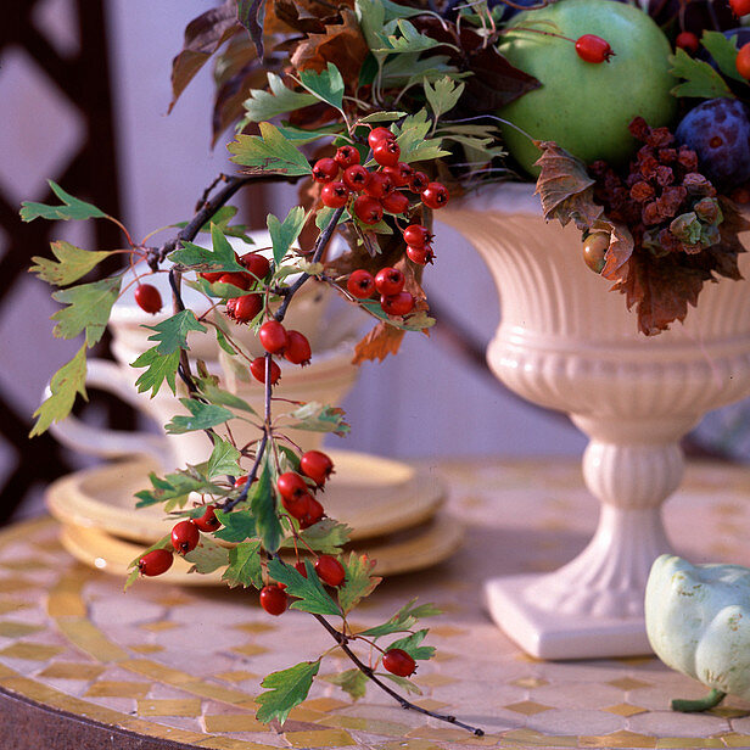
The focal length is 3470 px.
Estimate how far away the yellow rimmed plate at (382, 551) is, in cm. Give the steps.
Opposite edges: (67, 551), (462, 541)
True span ≈ 19.7 cm
Span in pixels = √((462 - 67)² + (551 - 541)²) = 395 px
Depth = focal length × true span / span in pixels = 3470 × 19.7 / 395 = 173.1 cm
